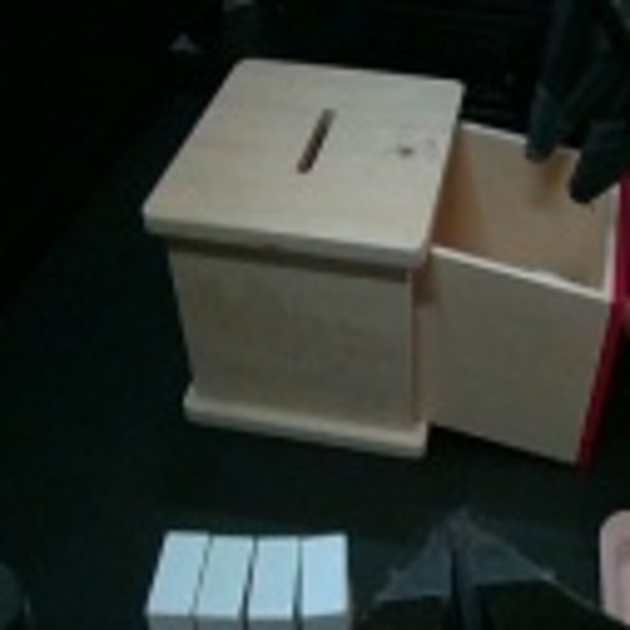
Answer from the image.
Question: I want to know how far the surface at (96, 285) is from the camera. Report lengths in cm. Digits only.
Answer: 60.9

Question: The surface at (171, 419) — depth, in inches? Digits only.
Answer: 20.2

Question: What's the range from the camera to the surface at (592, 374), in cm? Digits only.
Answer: 41.8

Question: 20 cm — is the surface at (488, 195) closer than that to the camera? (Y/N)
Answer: N

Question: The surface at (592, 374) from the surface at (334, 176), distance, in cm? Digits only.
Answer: 16.8

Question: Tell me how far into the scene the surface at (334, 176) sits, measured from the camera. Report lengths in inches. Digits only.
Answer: 17.9

